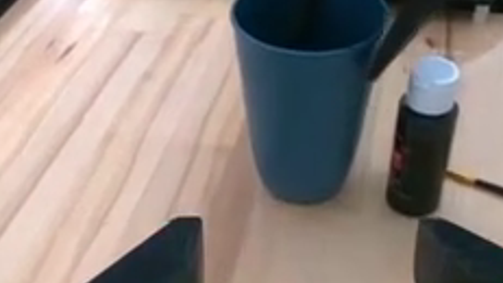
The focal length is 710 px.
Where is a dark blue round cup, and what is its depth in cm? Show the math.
Location: (303, 83)
Edge pixels: (243, 88), (369, 93)
Size in the image = sqrt((369 - 243)^2 + (93 - 88)^2) = 126 px
Real size: about 6.8 cm
Distance from the camera = focal length * real size / size in the image = 710 * 6.8 / 126 = 38.3 cm
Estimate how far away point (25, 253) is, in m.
0.416
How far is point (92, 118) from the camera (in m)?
0.513
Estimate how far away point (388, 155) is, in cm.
47.5
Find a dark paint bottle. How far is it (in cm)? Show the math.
Location: (425, 129)
Edge pixels: (394, 129), (452, 141)
Size in the image = sqrt((452 - 394)^2 + (141 - 129)^2) = 59 px
Real size: about 3.3 cm
Distance from the camera = focal length * real size / size in the image = 710 * 3.3 / 59 = 39.7 cm
